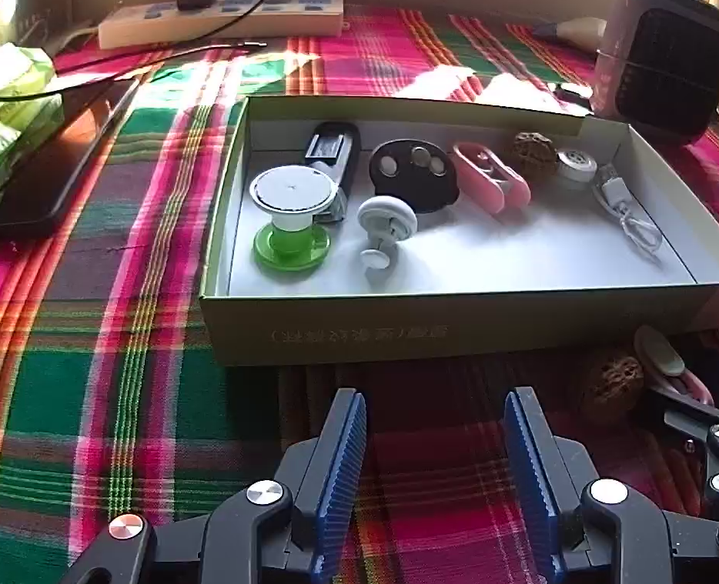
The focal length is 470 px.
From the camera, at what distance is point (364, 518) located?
0.135 m

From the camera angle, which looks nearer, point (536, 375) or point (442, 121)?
point (536, 375)

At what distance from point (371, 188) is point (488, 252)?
6.9 cm

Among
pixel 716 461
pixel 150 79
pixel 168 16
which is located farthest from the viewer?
pixel 168 16

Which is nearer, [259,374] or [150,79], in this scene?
[259,374]

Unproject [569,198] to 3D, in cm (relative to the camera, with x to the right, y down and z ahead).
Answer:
(12.1, -5.5, 25.2)

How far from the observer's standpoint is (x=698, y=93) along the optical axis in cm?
28.5

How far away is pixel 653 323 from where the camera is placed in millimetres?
176

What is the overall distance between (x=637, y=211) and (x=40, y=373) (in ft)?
1.056

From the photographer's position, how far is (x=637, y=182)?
0.846 ft

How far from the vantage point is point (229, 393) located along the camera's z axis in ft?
0.529

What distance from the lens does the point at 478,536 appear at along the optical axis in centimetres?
13.1

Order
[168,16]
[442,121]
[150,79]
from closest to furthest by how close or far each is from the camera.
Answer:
[442,121] < [150,79] < [168,16]

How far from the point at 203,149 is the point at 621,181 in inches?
9.60

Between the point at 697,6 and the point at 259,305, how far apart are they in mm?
373

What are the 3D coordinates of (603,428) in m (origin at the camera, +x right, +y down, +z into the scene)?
(0.090, 0.053, 0.156)

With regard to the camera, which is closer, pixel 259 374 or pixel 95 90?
pixel 259 374

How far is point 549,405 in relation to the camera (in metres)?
0.164

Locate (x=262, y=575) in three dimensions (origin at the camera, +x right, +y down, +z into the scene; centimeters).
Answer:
(-1.7, 4.5, 6.5)

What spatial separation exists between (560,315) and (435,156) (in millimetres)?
112

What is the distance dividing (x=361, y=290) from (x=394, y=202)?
0.039 m

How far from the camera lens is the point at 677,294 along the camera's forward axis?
0.161 m

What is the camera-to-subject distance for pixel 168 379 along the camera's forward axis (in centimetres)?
16.2
